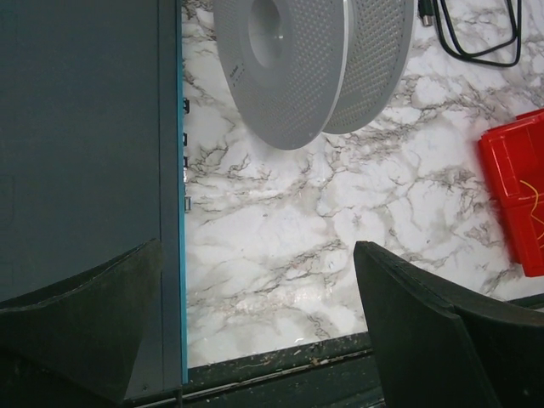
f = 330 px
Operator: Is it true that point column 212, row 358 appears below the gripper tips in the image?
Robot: Yes.
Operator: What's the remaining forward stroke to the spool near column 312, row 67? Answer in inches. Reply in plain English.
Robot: Depth-wise, along the approach, the spool near column 312, row 67 lies in front of the fingers by 5.8 in.
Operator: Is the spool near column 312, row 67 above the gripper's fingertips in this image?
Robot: Yes.
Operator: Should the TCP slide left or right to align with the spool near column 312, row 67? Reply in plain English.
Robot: Horizontally, the spool near column 312, row 67 is offset from the gripper to the right.
